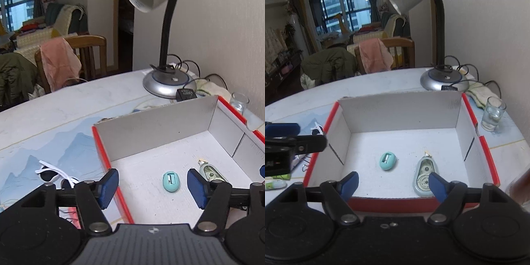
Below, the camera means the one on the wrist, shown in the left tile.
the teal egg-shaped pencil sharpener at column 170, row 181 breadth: 3.3 cm.
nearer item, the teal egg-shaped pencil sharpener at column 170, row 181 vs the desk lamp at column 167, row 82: The teal egg-shaped pencil sharpener.
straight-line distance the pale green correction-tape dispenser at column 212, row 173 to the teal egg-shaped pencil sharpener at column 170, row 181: 9.0 cm.
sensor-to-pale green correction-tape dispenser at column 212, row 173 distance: 35.7 cm.
